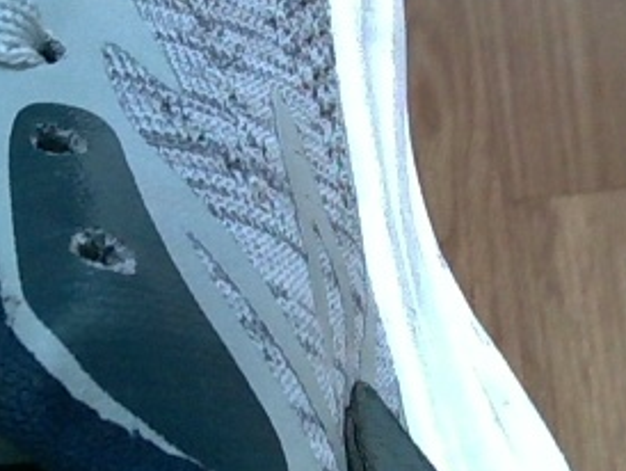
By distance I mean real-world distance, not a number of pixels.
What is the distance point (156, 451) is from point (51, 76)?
0.130 ft

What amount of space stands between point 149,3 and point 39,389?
0.050 metres

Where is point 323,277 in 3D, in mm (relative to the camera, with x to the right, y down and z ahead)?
(1, 4, 97)

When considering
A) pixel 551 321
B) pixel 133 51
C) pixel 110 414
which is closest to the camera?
pixel 110 414

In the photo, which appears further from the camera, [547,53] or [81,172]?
[547,53]

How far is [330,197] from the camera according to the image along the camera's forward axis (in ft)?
0.357

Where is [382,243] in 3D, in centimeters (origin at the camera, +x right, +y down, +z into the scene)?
(1.0, 0.1, 13.4)

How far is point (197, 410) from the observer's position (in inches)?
2.79

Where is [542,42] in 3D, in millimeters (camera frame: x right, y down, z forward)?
(98, -83, 394)

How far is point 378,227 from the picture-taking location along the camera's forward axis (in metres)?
0.134

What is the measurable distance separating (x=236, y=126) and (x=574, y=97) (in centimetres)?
31.9

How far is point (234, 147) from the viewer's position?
0.311 feet

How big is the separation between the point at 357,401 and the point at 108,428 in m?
0.028

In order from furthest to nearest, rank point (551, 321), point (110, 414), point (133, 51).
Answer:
1. point (551, 321)
2. point (133, 51)
3. point (110, 414)

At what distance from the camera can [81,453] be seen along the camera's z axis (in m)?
0.063

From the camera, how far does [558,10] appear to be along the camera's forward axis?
0.394 metres

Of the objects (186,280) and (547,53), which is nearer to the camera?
(186,280)

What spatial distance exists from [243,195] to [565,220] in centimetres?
31.5

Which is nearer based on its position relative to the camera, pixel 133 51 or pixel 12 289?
pixel 12 289

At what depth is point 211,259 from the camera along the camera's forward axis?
83mm

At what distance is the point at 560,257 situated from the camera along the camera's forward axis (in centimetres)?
38.6

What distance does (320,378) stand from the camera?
0.084 meters

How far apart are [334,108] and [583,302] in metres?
0.287
